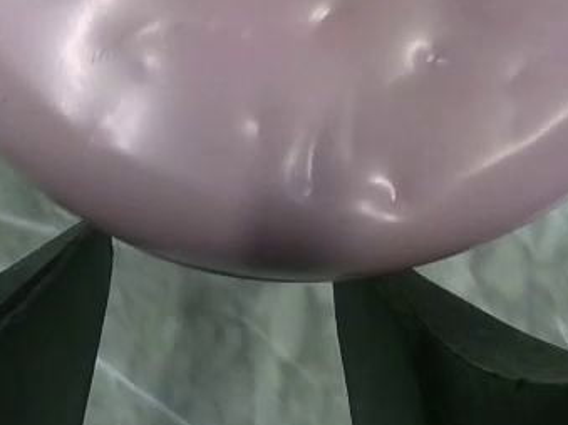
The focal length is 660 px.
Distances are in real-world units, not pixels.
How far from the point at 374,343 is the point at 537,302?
161 mm

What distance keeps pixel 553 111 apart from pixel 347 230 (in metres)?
0.025

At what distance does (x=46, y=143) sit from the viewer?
0.070 m

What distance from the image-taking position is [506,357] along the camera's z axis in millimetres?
77

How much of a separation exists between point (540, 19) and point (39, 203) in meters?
0.190

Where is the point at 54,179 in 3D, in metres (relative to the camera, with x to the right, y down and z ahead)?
(-0.026, -0.004, 0.072)

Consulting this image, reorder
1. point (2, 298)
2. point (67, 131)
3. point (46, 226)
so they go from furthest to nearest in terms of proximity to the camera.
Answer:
point (46, 226)
point (2, 298)
point (67, 131)

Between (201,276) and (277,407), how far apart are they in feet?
0.173

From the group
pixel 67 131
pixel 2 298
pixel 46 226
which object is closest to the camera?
pixel 67 131

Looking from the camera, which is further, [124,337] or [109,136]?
[124,337]

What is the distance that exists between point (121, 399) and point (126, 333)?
0.023 m

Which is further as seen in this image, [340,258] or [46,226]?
[46,226]

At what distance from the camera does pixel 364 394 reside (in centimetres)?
11.4

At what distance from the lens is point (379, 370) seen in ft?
0.328

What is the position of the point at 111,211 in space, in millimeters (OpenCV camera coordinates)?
(-19, 0, 73)

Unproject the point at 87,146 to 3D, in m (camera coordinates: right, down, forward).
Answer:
(-0.021, -0.007, 0.069)

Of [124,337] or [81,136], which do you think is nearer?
[81,136]

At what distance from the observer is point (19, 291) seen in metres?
0.098

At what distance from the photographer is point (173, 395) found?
0.233 meters

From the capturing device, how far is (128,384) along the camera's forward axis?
231 millimetres

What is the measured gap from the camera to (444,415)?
0.229 ft

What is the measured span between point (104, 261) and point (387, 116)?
3.66 inches

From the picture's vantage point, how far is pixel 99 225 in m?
0.076
